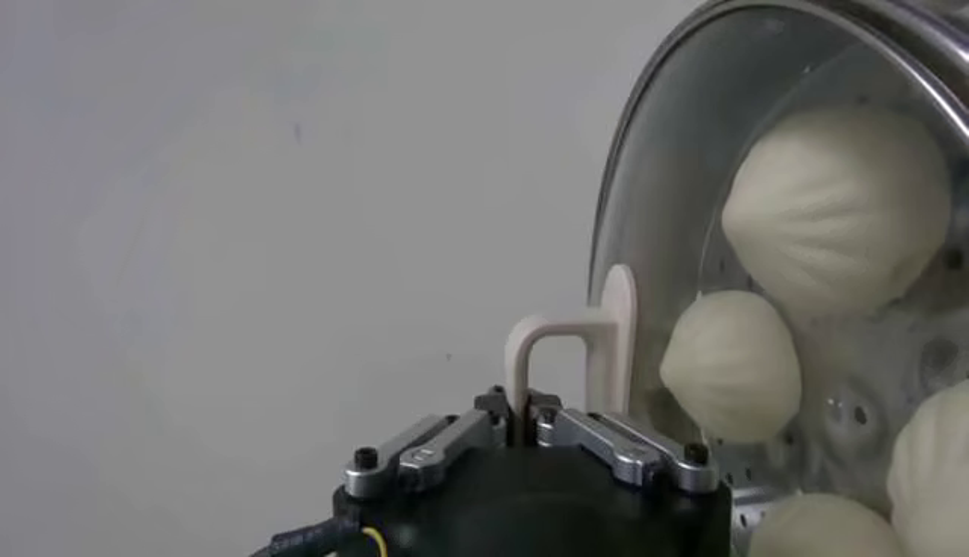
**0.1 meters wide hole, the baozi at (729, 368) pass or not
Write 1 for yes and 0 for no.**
1

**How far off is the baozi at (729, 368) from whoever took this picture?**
approx. 23.5 centimeters

